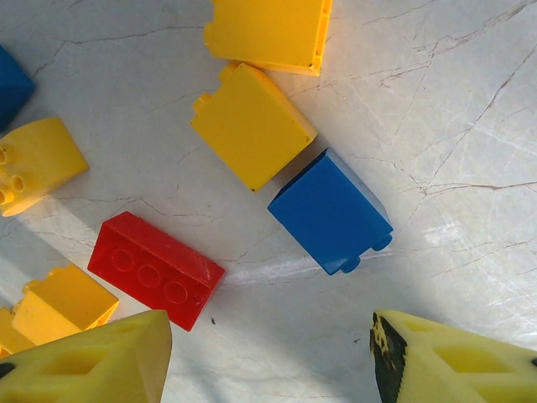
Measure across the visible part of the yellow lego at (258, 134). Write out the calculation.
Real size ≈ 3.8 cm
Endpoints: (218, 90), (286, 164)
Size in pixels = sqrt((286 - 218)^2 + (164 - 90)^2) = 100 px
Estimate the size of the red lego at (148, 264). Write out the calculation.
Real size ≈ 6.3 cm
Endpoints: (99, 234), (206, 300)
Size in pixels = sqrt((206 - 99)^2 + (300 - 234)^2) = 126 px
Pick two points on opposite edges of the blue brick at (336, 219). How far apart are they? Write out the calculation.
Real size ≈ 4.0 cm
Endpoints: (297, 176), (366, 251)
Size in pixels = sqrt((366 - 297)^2 + (251 - 176)^2) = 102 px
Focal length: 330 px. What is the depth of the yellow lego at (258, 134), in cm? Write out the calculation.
Distance = focal length * real size / size in pixels = 330 * 3.8 / 100 = 12.5 cm
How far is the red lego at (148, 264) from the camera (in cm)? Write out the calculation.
Distance = focal length * real size / size in pixels = 330 * 6.3 / 126 = 16.5 cm
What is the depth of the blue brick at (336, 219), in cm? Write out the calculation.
Distance = focal length * real size / size in pixels = 330 * 4.0 / 102 = 12.9 cm
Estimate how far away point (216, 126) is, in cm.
12.7
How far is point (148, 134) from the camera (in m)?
0.169
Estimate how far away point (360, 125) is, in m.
0.145
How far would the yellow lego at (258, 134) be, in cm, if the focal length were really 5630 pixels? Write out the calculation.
Distance = focal length * real size / size in pixels = 5630 * 3.8 / 100 = 213.9 cm
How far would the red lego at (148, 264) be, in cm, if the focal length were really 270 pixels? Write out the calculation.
Distance = focal length * real size / size in pixels = 270 * 6.3 / 126 = 13.5 cm
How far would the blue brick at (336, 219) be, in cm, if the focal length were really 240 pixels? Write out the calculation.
Distance = focal length * real size / size in pixels = 240 * 4.0 / 102 = 9.4 cm
